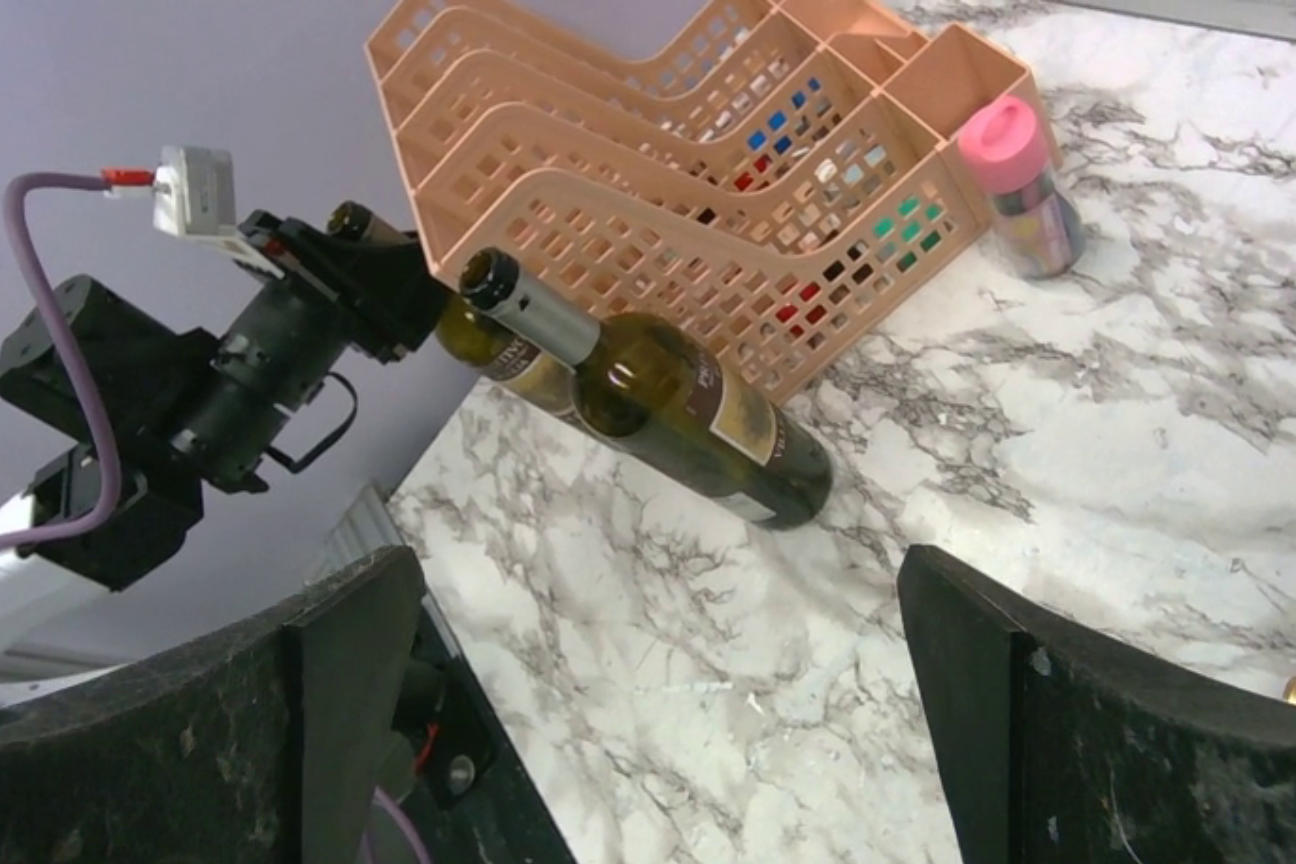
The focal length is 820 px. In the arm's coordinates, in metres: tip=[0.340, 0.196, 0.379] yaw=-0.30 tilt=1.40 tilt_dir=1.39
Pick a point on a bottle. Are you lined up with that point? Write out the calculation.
Bottle: pixel (672, 410)
Where the gripper would land, going straight down: (1080, 775)
Offset right in the image ≈ -0.132 m
Offset up in the image ≈ 0.174 m
Image right, in the arm's axes = (cos(yaw), sin(yaw)) = (cos(-0.30), sin(-0.30)) = (0.955, -0.296)
Image up, in the arm's axes = (-sin(yaw), cos(yaw)) = (0.296, 0.955)
Move = offset right · image right + offset up · image up = -0.132 · (0.955, -0.296) + 0.174 · (0.296, 0.955) = (-0.075, 0.205) m
Target = tip + move = (0.340, 0.196) + (-0.075, 0.205) = (0.265, 0.401) m
Length of the move = √((-0.075)² + 0.205²) = 0.218 m
Lined up (within 0.02 m)? 0.218 ≥ 0.02, so no
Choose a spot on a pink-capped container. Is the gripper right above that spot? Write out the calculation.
Pink-capped container: pixel (1006, 149)
Where the gripper would land, going straight down: (1080, 775)
Offset right in the image ≈ 0.053 m (as if seen from straight overhead; perspective puts the point's pixel left of the landing spot)
Offset up in the image ≈ 0.295 m
Image right, in the arm's axes = (cos(yaw), sin(yaw)) = (cos(-0.30), sin(-0.30)) = (0.955, -0.296)
Image up, in the arm's axes = (-sin(yaw), cos(yaw)) = (0.296, 0.955)
Move = offset right · image right + offset up · image up = 0.053 · (0.955, -0.296) + 0.295 · (0.296, 0.955) = (0.138, 0.266) m
Target = tip + move = (0.340, 0.196) + (0.138, 0.266) = (0.478, 0.462) m
Length of the move = √(0.138² + 0.266²) = 0.300 m
Lined up (within 0.02 m)? 0.300 ≥ 0.02, so no
